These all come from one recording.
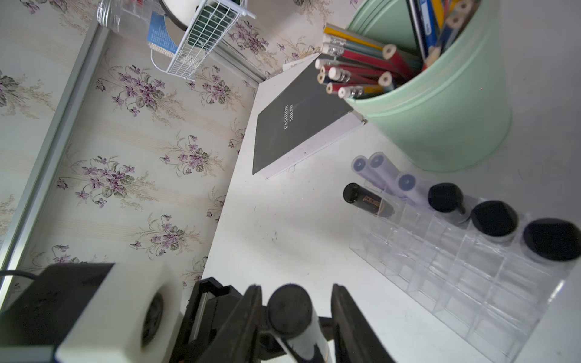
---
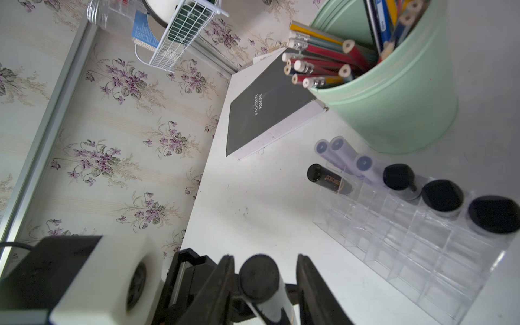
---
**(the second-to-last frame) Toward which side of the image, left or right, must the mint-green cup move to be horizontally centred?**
left

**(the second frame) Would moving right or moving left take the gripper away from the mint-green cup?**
left

